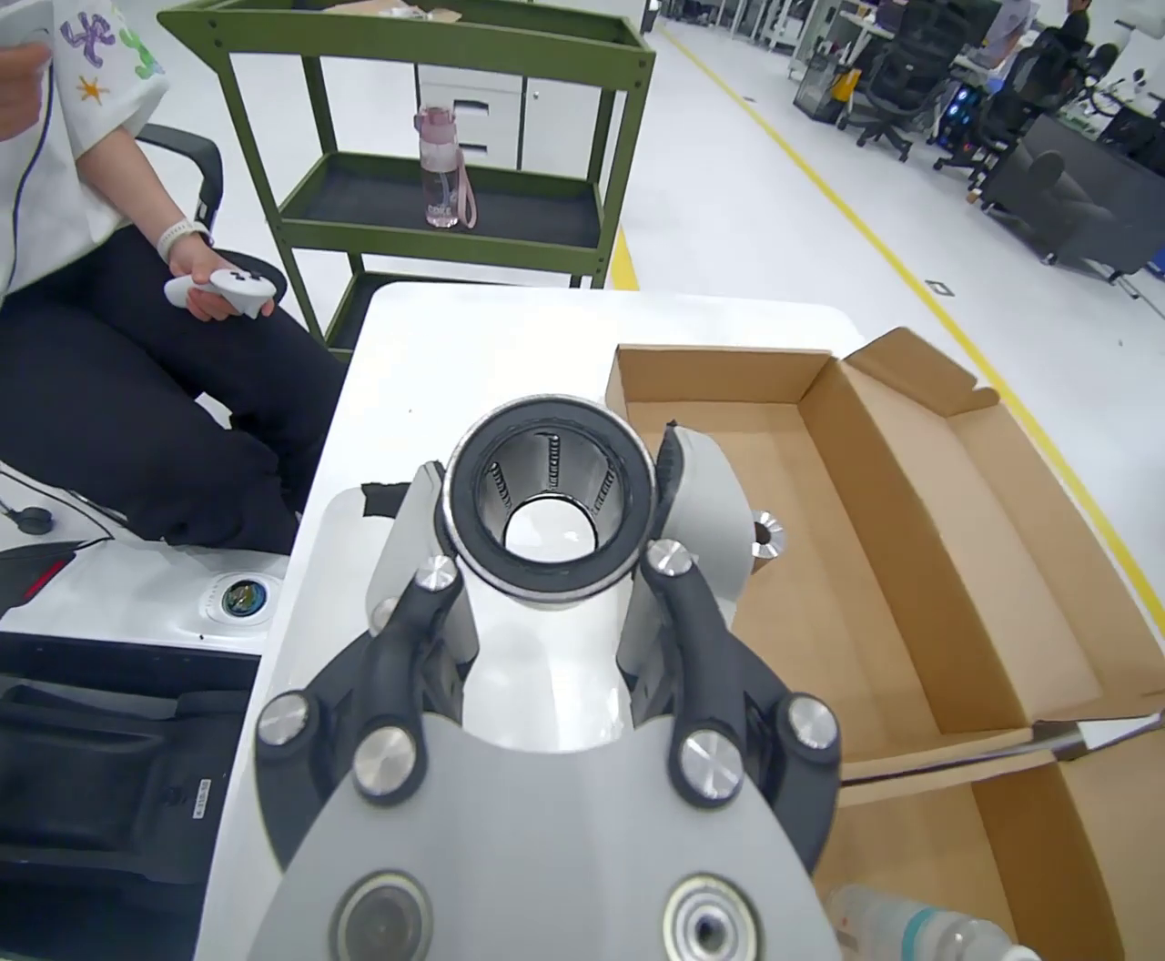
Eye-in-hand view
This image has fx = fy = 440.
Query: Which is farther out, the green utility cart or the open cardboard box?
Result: green utility cart
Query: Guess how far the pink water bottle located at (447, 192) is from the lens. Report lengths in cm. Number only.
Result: 89.2
